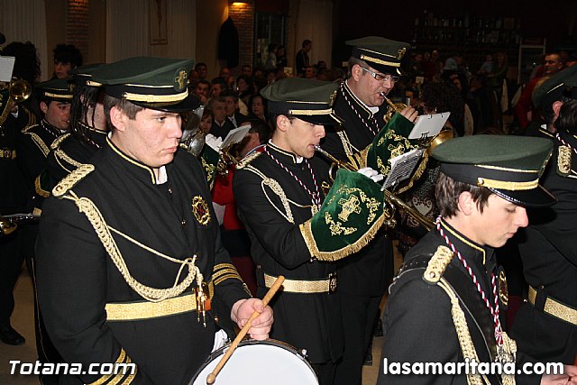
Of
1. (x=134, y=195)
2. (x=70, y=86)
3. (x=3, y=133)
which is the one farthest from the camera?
(x=3, y=133)

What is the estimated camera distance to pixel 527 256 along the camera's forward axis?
3.67m

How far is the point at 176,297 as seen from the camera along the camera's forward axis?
257 centimetres

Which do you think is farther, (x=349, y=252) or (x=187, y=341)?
(x=349, y=252)

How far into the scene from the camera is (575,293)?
355 centimetres

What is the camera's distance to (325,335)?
144 inches

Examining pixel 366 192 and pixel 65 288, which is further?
pixel 366 192

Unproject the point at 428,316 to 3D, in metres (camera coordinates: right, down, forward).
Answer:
(0.38, 0.34, 2.12)

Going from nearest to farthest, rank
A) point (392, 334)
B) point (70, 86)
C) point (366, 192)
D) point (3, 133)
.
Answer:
point (392, 334) → point (366, 192) → point (70, 86) → point (3, 133)

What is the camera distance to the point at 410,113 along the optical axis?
14.3 feet

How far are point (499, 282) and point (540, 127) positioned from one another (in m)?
1.56

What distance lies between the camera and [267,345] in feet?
7.98

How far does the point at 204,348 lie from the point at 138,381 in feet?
0.90

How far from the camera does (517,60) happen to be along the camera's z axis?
73.8 feet

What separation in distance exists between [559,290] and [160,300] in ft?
6.45

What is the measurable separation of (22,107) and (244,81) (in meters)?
6.64

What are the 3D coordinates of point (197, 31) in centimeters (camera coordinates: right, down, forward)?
(-186, -332, 1603)

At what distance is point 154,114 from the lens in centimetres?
249

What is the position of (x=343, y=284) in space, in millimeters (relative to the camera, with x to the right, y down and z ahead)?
(297, 501, 4246)

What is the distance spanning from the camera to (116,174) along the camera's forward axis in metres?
2.56

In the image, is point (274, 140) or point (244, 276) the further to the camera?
point (244, 276)

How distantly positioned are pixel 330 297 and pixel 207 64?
1332 centimetres

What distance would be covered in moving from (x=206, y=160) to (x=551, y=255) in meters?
1.89
